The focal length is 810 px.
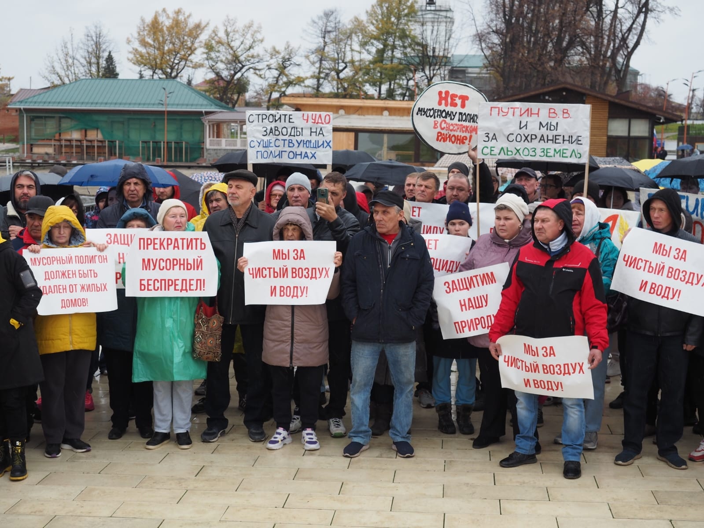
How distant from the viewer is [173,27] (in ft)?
247

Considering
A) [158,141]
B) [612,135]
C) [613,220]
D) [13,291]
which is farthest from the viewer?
[158,141]

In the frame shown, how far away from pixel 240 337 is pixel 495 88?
4896 centimetres

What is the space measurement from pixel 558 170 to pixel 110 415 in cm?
706

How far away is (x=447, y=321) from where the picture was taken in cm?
682

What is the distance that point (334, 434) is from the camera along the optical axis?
6.92m

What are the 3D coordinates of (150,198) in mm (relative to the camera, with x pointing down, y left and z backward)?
(-652, 2010, -8055)

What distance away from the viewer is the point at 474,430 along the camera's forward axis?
23.5 feet

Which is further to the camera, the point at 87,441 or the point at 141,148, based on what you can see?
the point at 141,148

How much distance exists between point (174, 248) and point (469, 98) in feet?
13.3

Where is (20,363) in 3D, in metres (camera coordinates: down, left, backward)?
(0.73, 2.44, -5.95)

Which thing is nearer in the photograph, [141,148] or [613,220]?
[613,220]

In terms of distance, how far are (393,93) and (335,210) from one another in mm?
61918

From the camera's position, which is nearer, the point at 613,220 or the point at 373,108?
the point at 613,220

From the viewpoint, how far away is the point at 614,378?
922cm

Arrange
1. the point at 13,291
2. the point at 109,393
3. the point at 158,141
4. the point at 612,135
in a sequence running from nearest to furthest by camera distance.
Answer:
the point at 13,291
the point at 109,393
the point at 612,135
the point at 158,141

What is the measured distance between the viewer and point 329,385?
7.28m

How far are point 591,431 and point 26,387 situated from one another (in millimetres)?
4494

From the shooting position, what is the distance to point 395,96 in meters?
67.5

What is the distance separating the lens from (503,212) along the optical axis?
6492 mm

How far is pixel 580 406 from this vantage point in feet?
19.9

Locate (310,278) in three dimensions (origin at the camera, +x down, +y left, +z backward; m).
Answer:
(0.12, 0.34, -6.57)

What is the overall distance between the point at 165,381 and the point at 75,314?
0.92m
